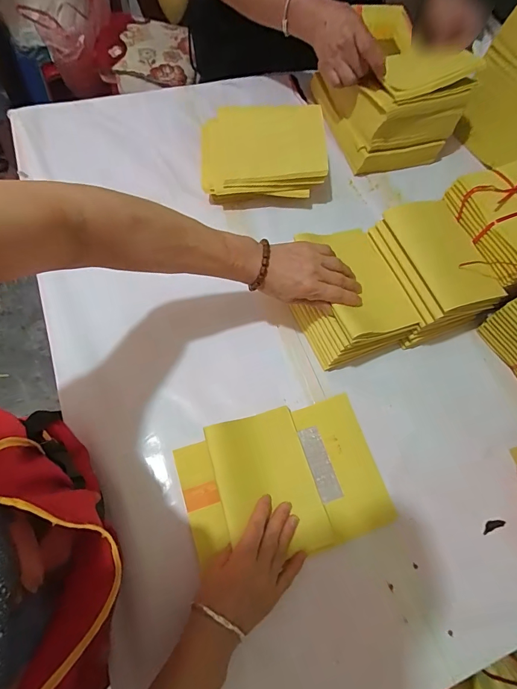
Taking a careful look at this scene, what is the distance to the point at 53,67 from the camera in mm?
1364

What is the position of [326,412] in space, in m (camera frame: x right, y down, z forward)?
(0.088, 0.088, 0.473)

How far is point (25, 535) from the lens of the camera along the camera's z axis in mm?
235

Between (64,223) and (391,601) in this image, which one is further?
(391,601)

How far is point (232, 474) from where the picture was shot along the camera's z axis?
0.412 meters

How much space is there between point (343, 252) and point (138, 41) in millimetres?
1116

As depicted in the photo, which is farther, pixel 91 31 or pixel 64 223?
pixel 91 31

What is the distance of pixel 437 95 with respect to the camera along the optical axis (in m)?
0.578

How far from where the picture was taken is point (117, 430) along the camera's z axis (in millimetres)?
465

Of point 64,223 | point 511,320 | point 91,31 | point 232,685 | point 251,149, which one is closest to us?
point 64,223

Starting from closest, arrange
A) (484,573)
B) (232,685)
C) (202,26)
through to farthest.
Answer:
1. (232,685)
2. (484,573)
3. (202,26)

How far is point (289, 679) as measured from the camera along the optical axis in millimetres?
385

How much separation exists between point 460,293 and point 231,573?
40.9 cm

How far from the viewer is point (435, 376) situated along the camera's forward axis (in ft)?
1.638

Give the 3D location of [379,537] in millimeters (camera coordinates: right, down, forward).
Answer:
(143, 227, 434)

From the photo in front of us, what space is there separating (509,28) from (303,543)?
0.849m

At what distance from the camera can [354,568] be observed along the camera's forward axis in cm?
42.6

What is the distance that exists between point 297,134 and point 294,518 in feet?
1.917

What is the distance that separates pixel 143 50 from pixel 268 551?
1362 millimetres

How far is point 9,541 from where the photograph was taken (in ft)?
0.714

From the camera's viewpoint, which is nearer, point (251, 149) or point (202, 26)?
point (251, 149)

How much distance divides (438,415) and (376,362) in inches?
4.11

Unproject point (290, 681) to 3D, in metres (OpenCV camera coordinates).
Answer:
(0.034, 0.351, 0.384)
